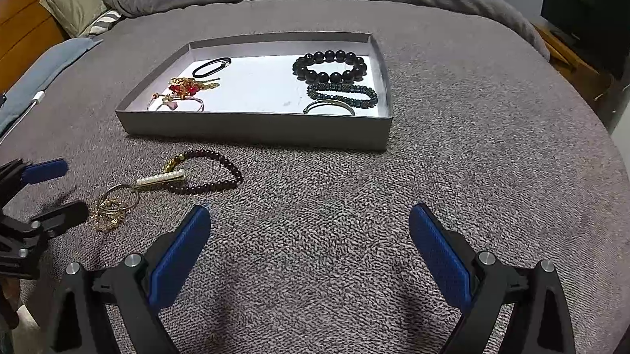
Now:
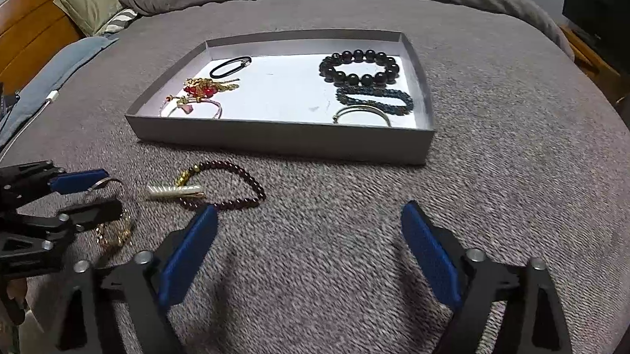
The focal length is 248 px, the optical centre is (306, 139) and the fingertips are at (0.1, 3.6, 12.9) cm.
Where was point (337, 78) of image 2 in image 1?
[308, 76]
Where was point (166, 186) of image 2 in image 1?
[154, 174]
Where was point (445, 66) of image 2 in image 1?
[411, 65]
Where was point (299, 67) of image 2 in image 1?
[274, 66]
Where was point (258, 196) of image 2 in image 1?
[236, 179]
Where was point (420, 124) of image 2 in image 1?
[381, 115]
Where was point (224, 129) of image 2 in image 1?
[206, 121]
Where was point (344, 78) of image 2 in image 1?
[315, 76]
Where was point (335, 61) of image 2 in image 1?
[308, 61]
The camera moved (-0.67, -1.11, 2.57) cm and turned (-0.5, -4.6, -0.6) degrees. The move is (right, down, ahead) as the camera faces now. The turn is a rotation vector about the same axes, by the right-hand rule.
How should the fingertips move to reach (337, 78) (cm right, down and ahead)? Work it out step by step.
Same point in image 1: (308, 76)
Lens distortion: small
Without the rotation = (308, 76) rotated by (0.5, 4.6, 0.6) degrees = (329, 74)
Disparity in x = 329 − 337 = -8 px, too small to triangulate
Depth ≈ 25.8 cm
Right of the camera ≈ 3.3 cm
Down from the camera ≈ -6.6 cm
From the fingertips = (right, down, depth) − fingertips = (3.3, -6.6, 25.8) − (0.1, 3.6, 12.9) = (3.2, -10.2, 12.9) cm
Between the fingers? no
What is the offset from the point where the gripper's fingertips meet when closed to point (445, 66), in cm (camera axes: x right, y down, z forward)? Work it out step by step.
Same point in image 1: (411, 65)
Lens distortion: too large to triangulate
Depth ≈ 27.2 cm
Right of the camera ≈ 17.8 cm
Down from the camera ≈ -9.3 cm
From the fingertips = (right, down, depth) − fingertips = (17.8, -9.3, 27.2) − (0.1, 3.6, 12.9) = (17.7, -12.9, 14.3) cm
Between the fingers? no
